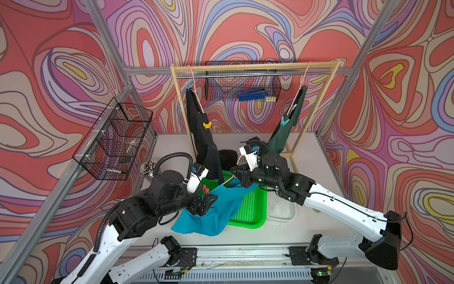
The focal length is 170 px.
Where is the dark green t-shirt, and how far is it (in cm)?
(275, 144), 67.2 cm
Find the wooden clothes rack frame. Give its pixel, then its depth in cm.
(175, 68), 60.6 cm
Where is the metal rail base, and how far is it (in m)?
(228, 264), 0.743 m
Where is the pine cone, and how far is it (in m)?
(144, 167), 0.824 m
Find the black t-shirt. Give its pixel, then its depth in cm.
(209, 162), 68.1 cm
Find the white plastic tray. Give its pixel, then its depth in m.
(279, 208), 0.893 m
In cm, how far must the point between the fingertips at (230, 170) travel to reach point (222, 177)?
8.3
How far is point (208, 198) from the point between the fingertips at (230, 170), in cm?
19.2
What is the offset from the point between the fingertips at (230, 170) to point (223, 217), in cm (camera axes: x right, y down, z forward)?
-3.1, 22.0, 8.4
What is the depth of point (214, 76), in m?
0.641
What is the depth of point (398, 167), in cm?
68.0
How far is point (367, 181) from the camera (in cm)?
83.1
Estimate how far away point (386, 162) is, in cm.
73.2
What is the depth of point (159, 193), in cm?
40.6
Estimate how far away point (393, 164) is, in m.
0.700
